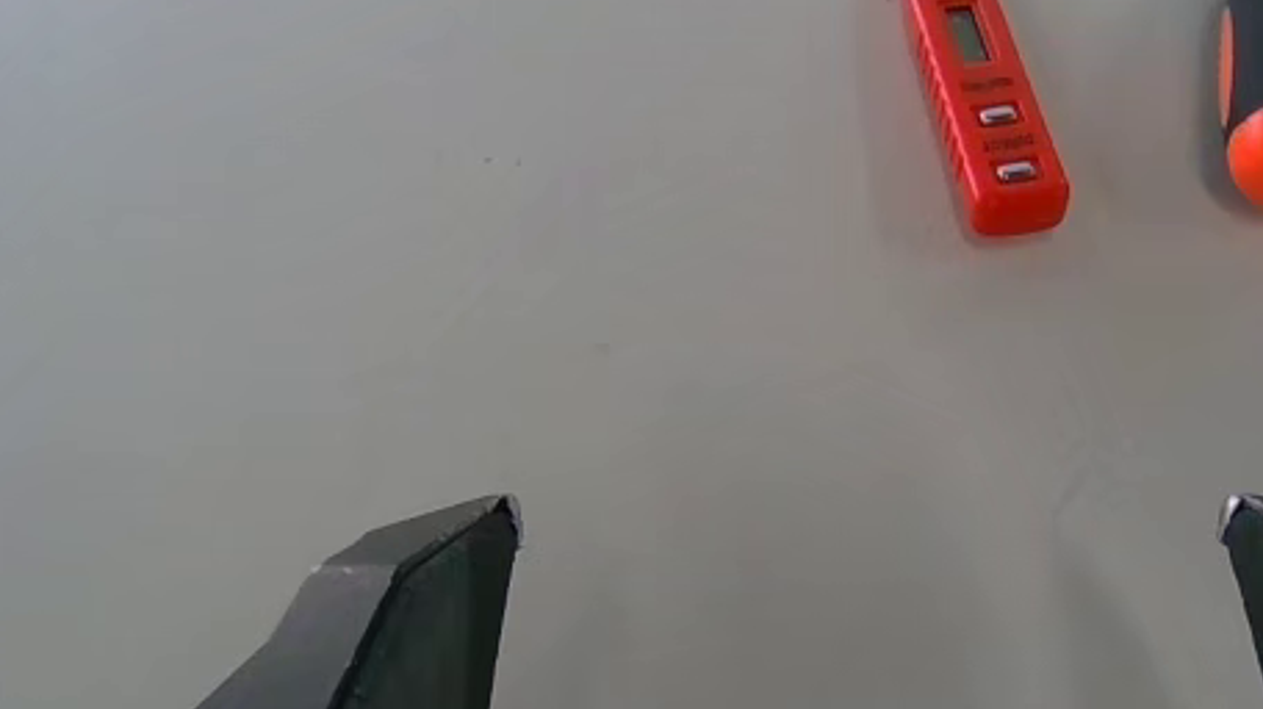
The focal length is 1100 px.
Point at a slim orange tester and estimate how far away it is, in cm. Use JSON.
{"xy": [1012, 184], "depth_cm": 18.4}
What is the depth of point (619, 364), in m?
0.180
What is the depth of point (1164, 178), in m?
0.192
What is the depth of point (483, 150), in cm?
20.2
